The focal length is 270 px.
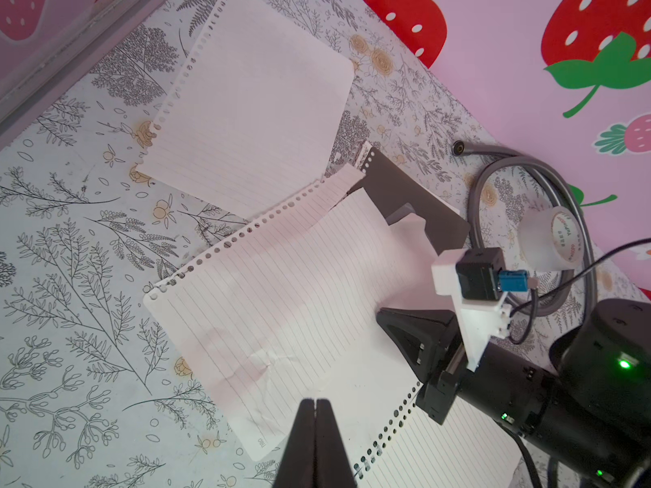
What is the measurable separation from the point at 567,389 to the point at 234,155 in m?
0.342

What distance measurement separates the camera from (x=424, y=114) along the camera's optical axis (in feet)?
1.400

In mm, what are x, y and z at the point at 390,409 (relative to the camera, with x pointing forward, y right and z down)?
(304, 74, 176)

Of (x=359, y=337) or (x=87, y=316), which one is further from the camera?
(x=359, y=337)

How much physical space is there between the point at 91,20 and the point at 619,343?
0.502 meters

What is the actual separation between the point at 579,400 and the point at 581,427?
0.016m

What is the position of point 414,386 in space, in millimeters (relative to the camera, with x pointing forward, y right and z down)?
(321, 106, 160)

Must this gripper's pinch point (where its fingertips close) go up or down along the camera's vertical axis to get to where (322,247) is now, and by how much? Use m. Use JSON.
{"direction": "up", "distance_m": 0.049}

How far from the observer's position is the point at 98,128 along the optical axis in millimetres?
250

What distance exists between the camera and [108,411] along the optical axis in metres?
0.212

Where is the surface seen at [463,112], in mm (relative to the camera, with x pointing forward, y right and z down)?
(464, 229, -203)

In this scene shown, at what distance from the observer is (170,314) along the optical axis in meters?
0.242

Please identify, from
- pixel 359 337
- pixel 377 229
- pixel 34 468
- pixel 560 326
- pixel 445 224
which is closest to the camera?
pixel 34 468

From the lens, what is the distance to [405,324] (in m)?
0.267

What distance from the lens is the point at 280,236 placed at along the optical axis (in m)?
0.296

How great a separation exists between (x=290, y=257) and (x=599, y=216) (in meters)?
0.610

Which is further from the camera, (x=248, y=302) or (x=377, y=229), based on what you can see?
(x=377, y=229)

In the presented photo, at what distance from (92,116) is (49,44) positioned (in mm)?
92

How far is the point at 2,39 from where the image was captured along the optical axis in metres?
0.239

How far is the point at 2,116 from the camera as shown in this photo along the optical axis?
0.228 metres

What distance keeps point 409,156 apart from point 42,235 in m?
0.406

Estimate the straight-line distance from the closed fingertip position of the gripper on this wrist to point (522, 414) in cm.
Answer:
20.0

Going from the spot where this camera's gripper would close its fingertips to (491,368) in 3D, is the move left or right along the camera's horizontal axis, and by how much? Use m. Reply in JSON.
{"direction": "right", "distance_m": 0.138}

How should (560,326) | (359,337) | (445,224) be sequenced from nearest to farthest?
1. (359,337)
2. (445,224)
3. (560,326)

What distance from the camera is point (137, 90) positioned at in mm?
270

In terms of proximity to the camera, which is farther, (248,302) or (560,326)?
(560,326)

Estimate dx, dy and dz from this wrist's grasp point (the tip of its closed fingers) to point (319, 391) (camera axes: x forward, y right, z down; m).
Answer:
(0.184, -0.005, 0.090)
